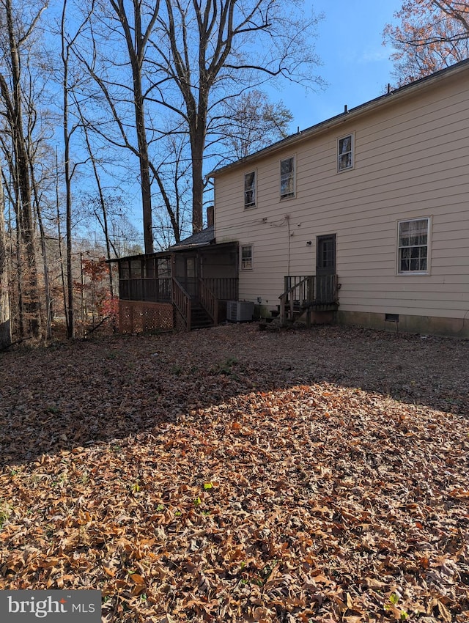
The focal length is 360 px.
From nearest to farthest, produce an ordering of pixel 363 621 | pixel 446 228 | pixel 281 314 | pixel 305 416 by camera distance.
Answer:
pixel 363 621 → pixel 305 416 → pixel 446 228 → pixel 281 314

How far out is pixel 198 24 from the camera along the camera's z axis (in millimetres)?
19125

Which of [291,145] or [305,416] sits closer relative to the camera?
[305,416]

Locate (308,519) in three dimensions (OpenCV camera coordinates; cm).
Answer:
(51, 142, 247)

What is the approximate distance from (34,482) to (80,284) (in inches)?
763

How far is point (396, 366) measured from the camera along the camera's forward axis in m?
6.38

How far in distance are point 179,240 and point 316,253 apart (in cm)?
1741

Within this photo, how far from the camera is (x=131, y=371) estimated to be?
241 inches

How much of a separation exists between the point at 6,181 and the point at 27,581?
17786mm

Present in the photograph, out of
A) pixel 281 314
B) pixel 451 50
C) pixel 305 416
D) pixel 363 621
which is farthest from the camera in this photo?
pixel 451 50

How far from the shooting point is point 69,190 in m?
15.0

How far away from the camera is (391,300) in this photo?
32.1 ft

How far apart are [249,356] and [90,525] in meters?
4.92

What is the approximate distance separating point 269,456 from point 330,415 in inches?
43.8

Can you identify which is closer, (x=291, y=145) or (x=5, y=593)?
(x=5, y=593)

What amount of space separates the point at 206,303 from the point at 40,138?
31.7ft

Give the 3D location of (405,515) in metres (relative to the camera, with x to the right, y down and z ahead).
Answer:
(1.17, 1.40, 2.48)

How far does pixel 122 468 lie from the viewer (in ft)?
10.6

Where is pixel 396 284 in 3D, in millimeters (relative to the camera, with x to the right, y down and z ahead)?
(4318, -715, 9664)

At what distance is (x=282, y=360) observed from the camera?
682 centimetres

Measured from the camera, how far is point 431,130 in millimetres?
8688

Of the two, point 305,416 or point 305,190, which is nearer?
point 305,416

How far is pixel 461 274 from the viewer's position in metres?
8.34
